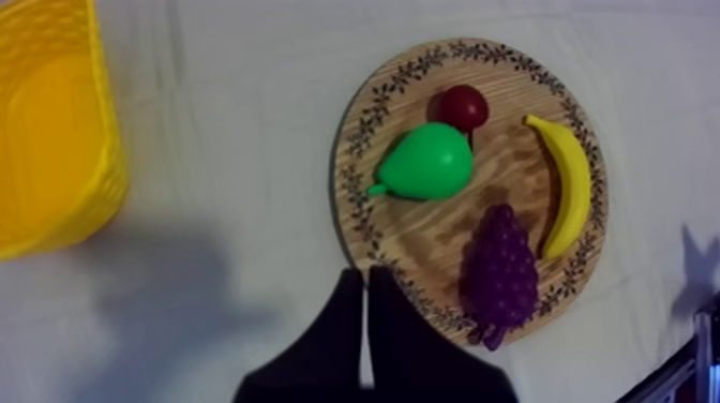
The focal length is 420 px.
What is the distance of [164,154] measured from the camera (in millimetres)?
373

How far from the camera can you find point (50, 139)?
0.34 m

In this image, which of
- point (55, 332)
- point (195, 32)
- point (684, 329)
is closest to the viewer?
point (55, 332)

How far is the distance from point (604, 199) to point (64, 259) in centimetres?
60.9

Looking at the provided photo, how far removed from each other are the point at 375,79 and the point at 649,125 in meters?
0.41

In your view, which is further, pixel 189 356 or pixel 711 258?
pixel 711 258

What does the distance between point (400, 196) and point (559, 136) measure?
197mm

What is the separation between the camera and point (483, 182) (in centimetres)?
42.3

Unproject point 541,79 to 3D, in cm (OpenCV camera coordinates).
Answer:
(22.0, -15.0, 44.9)

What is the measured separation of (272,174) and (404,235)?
139mm

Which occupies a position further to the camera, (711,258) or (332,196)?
(711,258)

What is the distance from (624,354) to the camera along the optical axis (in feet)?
1.40

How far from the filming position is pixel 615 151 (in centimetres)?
46.5

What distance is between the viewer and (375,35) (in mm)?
429

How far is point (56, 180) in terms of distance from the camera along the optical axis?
1.119 ft

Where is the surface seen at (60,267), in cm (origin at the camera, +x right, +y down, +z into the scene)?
(-30.2, 6.4, 33.6)

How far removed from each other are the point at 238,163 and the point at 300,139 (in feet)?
0.21

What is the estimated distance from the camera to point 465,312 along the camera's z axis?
39.2 centimetres

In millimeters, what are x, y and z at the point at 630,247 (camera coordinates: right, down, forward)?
(350, 55, 450)

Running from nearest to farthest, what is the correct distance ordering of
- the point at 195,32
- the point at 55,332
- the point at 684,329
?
the point at 55,332
the point at 195,32
the point at 684,329

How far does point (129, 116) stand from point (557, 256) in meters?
0.48

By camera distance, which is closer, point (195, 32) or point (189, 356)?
point (189, 356)

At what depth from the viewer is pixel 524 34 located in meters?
0.47
